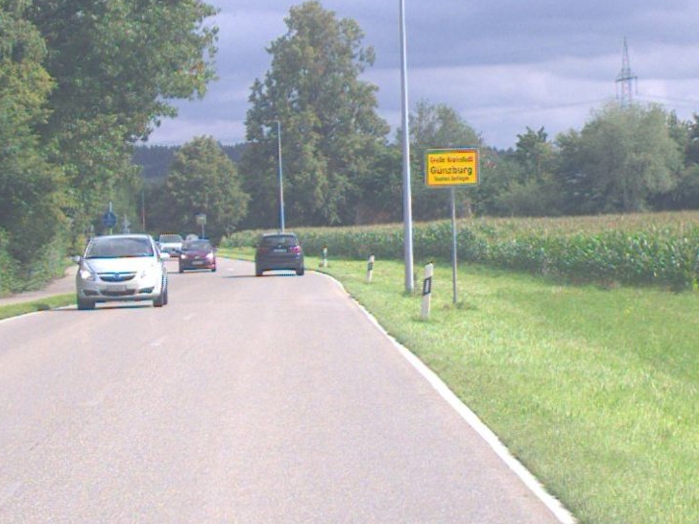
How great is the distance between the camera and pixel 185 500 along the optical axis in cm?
1796

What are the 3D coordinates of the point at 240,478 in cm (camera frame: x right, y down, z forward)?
(-64, 126, 1932)

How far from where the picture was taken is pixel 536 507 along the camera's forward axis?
57.6 feet

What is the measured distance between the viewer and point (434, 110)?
71.1m

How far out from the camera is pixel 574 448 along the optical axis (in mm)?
20903

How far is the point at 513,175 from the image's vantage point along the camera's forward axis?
58.7 meters

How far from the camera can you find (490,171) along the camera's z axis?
59140 mm

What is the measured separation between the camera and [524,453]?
21622 mm

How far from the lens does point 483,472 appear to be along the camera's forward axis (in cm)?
1984

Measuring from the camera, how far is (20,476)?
19511mm
